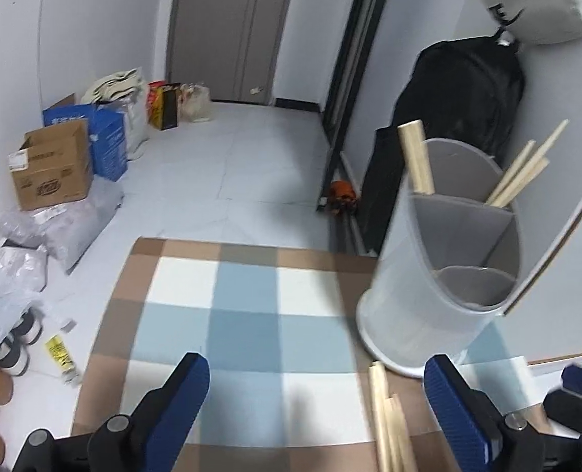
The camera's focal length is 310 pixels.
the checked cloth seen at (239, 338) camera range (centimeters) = 25.6
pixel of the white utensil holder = (396, 308)
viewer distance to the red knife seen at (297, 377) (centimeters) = Red knife not visible
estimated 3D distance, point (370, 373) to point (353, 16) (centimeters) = 213.4
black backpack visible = 1
